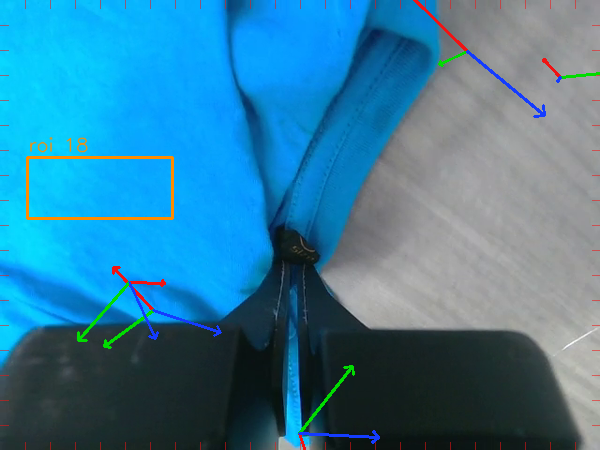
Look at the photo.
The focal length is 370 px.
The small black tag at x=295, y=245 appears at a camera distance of 14.2 cm.
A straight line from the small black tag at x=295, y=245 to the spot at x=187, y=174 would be 4.8 cm long.
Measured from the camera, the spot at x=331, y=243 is 14.4 cm away.
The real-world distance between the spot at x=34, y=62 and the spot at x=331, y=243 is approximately 11.8 cm.
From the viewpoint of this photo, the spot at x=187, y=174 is 13.3 cm away.
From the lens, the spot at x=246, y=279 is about 15.1 cm away.
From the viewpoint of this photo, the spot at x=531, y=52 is 10.9 cm away.
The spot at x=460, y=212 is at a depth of 13.7 cm.
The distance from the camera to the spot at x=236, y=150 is 12.8 cm.
